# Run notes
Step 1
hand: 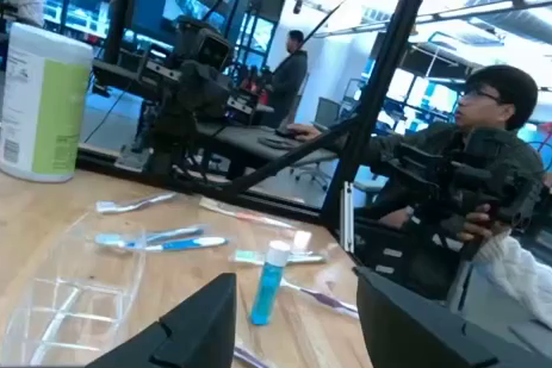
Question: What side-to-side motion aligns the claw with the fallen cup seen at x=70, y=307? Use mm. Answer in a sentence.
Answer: In the left-right direction, the fallen cup seen at x=70, y=307 is displaced from the claw by 186 mm left.

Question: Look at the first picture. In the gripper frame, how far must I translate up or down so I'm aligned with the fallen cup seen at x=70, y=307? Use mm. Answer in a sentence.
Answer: In the gripper's frame, the fallen cup seen at x=70, y=307 sits relative to its pointing line, up or down, at 144 mm down.

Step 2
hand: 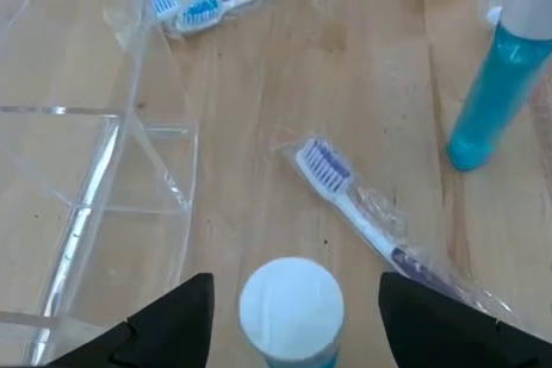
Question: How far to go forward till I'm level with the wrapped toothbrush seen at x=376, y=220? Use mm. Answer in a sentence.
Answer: The axial distance from the jaws to the wrapped toothbrush seen at x=376, y=220 is 72 mm.

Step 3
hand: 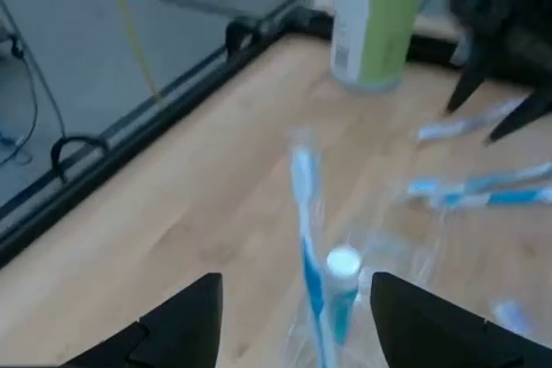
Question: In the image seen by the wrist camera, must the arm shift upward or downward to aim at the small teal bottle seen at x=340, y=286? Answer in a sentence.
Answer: To aim directly at the small teal bottle seen at x=340, y=286, the end effector must shift, in its own camera frame, down.

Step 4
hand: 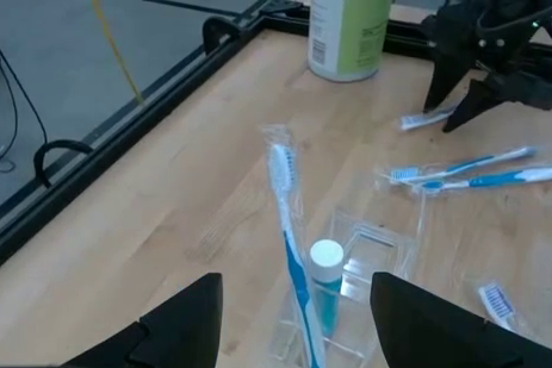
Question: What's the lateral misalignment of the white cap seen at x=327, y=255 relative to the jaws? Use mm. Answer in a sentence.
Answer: Laterally, the white cap seen at x=327, y=255 lies away from the gripper tips by 35 mm right.

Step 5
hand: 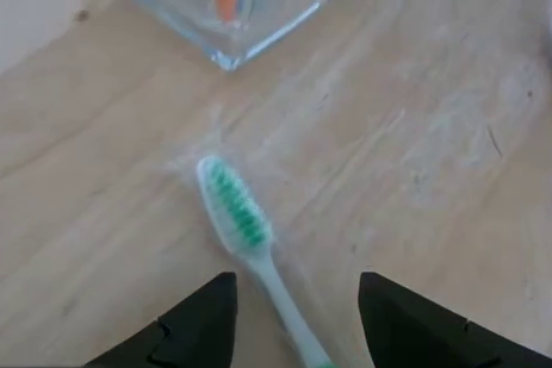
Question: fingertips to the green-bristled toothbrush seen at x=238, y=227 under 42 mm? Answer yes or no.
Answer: Yes.

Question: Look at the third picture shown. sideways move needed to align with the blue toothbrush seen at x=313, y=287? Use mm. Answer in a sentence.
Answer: Measured sideways from the fingers, the position of the blue toothbrush seen at x=313, y=287 is 26 mm right.

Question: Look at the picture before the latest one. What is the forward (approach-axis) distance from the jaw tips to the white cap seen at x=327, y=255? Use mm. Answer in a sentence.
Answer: In the gripper's forward direction, the gap from the tips to the white cap seen at x=327, y=255 measures 139 mm.

